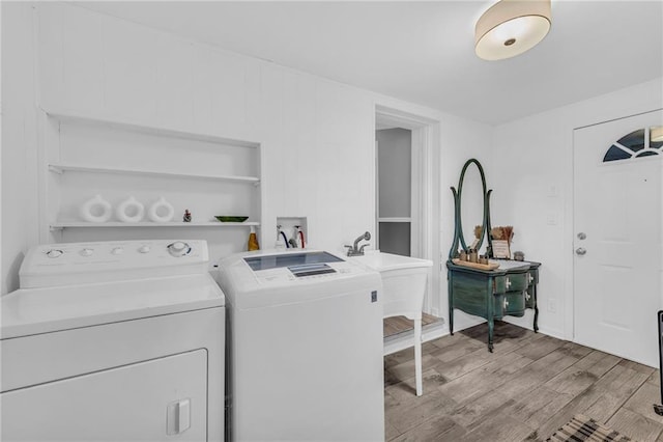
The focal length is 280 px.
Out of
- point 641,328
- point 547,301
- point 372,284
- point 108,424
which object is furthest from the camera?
point 547,301

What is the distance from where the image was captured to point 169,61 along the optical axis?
5.32 feet

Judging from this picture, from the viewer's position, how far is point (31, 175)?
1.26 metres

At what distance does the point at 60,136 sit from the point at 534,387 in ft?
10.7

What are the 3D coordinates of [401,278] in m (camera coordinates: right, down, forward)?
(0.44, 0.36, 1.74)

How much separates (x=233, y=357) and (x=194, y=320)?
20cm

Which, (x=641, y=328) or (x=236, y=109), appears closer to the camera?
(x=236, y=109)

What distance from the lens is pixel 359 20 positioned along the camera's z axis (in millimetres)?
1512

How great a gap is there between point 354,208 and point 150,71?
5.18 ft

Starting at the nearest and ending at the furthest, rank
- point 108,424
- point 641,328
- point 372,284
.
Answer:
point 108,424, point 372,284, point 641,328

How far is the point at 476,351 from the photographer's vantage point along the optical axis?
2.44 metres

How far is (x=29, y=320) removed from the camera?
75cm

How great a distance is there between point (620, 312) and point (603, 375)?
0.61m

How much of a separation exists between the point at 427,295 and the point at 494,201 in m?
1.38

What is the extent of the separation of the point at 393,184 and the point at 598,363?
2.43 meters

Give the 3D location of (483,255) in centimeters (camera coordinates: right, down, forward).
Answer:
(166, 38, 306)

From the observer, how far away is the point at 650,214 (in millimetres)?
2199

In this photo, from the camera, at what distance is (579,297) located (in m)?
2.59

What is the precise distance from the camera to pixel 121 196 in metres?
1.57

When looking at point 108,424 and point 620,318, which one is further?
point 620,318

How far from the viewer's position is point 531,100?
2533 mm

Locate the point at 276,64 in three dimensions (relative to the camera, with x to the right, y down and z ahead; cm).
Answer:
(-38, -108, 193)

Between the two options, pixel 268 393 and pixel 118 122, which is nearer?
pixel 268 393
